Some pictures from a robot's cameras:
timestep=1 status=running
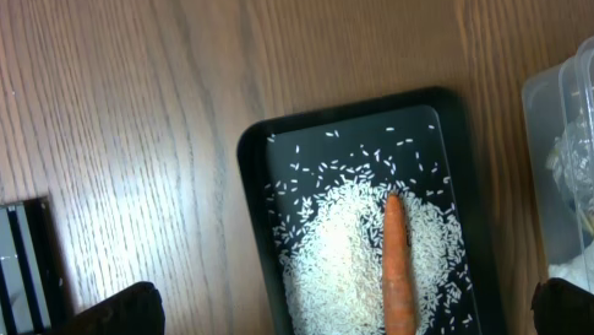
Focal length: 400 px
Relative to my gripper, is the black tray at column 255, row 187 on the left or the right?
left
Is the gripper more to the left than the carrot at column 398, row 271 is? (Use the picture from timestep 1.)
Yes.
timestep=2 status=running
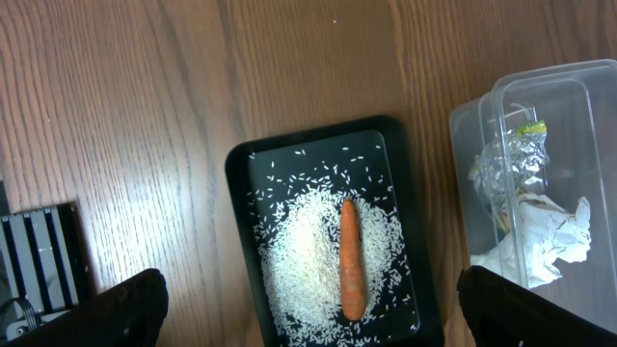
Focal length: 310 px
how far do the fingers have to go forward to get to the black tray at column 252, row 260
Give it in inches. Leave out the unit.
7.9
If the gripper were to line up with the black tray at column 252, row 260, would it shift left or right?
left
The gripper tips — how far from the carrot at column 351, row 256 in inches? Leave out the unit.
10.3
